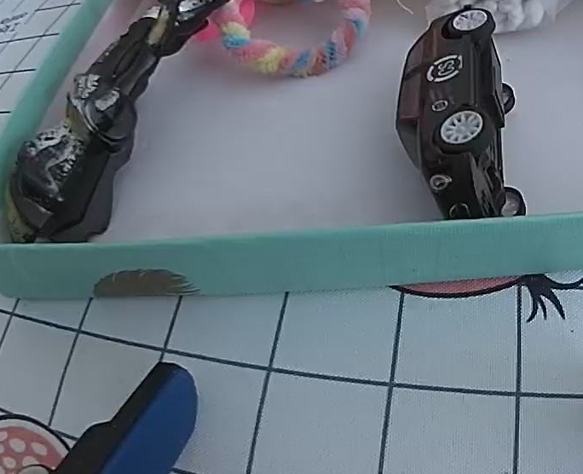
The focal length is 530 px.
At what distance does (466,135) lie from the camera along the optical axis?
102mm

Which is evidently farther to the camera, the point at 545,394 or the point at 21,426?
the point at 21,426

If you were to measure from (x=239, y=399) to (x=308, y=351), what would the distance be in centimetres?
2.0

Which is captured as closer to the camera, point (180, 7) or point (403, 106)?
point (403, 106)

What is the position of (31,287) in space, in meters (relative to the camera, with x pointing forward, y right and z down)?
(0.135, -0.074, 0.015)

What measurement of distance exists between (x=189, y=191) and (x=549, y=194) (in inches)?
4.01

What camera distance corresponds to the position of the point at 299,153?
0.152m

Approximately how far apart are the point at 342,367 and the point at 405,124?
0.060 m

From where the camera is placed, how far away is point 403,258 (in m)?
0.111

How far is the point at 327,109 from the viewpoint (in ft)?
0.526

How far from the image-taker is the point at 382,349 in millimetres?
117

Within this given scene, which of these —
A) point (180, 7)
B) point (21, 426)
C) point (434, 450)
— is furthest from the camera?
point (180, 7)

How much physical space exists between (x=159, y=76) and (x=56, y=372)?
113 millimetres

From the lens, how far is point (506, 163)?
5.38 inches

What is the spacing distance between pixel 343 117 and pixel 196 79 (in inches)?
2.35

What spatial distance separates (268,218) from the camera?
141 millimetres

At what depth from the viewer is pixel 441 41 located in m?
0.128

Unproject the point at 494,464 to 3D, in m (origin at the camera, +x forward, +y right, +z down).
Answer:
(0.097, 0.040, 0.049)

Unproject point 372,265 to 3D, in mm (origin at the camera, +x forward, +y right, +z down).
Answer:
(114, 18, 6)

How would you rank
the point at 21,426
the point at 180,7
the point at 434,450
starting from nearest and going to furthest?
the point at 434,450 < the point at 21,426 < the point at 180,7

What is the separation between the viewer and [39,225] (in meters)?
0.132

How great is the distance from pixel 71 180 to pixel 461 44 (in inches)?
4.30

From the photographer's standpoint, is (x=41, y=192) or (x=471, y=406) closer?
(x=471, y=406)
